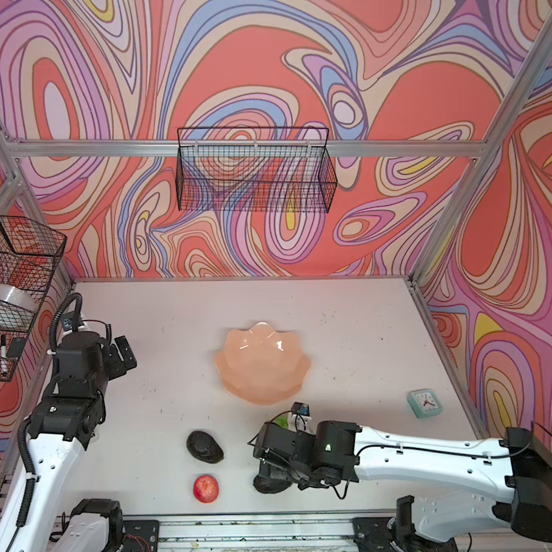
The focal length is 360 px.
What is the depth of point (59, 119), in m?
0.87
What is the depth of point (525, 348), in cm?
81.7
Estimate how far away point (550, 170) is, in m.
0.77
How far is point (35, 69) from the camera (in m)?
0.80
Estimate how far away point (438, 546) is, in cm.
63.3
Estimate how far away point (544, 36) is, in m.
0.75
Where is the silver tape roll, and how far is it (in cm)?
(13, 294), 75.2 cm
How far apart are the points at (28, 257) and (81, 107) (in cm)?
42.4
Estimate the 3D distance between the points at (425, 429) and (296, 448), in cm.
51.8
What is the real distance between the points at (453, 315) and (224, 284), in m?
0.72
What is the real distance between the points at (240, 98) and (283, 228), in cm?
39.4
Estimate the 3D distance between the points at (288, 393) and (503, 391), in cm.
51.8
